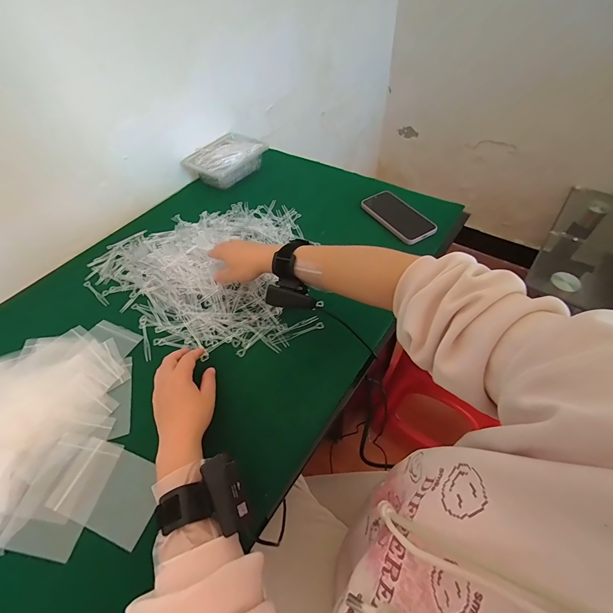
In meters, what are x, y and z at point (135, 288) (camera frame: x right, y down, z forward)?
(-0.306, -0.031, 0.575)

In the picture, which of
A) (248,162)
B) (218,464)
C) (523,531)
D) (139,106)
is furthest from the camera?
(248,162)

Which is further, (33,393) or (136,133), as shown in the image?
(136,133)

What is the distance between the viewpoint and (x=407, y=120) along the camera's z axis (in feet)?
4.545

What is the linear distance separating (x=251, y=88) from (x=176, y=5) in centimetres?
24.2

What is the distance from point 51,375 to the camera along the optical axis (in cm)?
46.3

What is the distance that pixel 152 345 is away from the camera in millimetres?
508

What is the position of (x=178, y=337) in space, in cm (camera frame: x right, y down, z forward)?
(-20.3, 4.9, 51.0)

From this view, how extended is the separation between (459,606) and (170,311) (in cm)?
50.2

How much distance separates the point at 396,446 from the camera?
98.1 cm

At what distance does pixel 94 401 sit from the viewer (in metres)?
0.442

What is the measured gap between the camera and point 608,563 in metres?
0.161

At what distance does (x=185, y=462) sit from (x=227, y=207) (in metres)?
0.536

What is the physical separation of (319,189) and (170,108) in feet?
1.203

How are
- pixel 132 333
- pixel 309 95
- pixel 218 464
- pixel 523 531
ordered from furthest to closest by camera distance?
pixel 309 95
pixel 132 333
pixel 218 464
pixel 523 531

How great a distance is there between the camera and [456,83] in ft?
3.783

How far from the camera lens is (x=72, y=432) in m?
0.415

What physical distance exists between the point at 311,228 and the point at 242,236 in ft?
0.818

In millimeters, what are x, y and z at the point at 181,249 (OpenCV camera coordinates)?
(-233, -106, 602)

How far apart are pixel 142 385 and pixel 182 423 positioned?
0.456 ft

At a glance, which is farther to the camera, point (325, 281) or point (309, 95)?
point (309, 95)

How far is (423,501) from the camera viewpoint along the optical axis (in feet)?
0.886

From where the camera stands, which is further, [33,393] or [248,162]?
[248,162]
